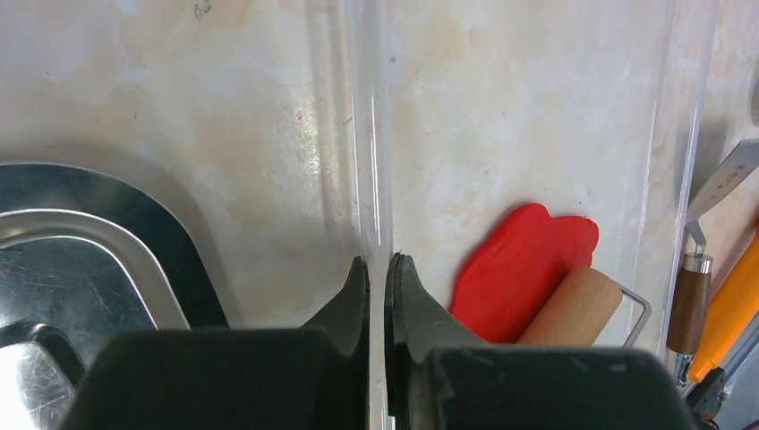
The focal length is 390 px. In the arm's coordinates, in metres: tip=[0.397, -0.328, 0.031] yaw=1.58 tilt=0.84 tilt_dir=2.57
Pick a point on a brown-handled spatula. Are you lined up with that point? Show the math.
Brown-handled spatula: pixel (738, 165)
Where the gripper would land if lowered vertically: (368, 256)
Offset right in the picture ≈ 0.305 m
Offset up in the picture ≈ 0.029 m
Picture right, in the arm's axes = (cos(yaw), sin(yaw)) = (cos(1.58), sin(1.58)) = (-0.009, 1.000)
Picture up, in the arm's axes = (-sin(yaw), cos(yaw)) = (-1.000, -0.009)
Move = offset right · picture right + offset up · picture up = 0.305 · (-0.009, 1.000) + 0.029 · (-1.000, -0.009) = (-0.032, 0.305) m
New position = tip + move = (0.397, -0.328) + (-0.032, 0.305) = (0.365, -0.023) m
Distance to move = √((-0.032)² + 0.305²) = 0.307 m
Lined up (within 0.02 m)? 0.307 ≥ 0.02, so no
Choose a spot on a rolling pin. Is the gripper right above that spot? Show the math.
Rolling pin: pixel (567, 324)
Where the gripper would land if lowered vertically: (368, 256)
Offset right in the picture ≈ 0.106 m
Offset up in the picture ≈ -0.048 m
Picture right, in the arm's axes = (cos(yaw), sin(yaw)) = (cos(1.58), sin(1.58)) = (-0.009, 1.000)
Picture up, in the arm's axes = (-sin(yaw), cos(yaw)) = (-1.000, -0.009)
Move = offset right · picture right + offset up · picture up = 0.106 · (-0.009, 1.000) + (-0.048) · (-1.000, -0.009) = (0.047, 0.106) m
New position = tip + move = (0.397, -0.328) + (0.047, 0.106) = (0.444, -0.222) m
Distance to move = √(0.047² + 0.106²) = 0.116 m
Lined up (within 0.02 m)? 0.116 ≥ 0.02, so no
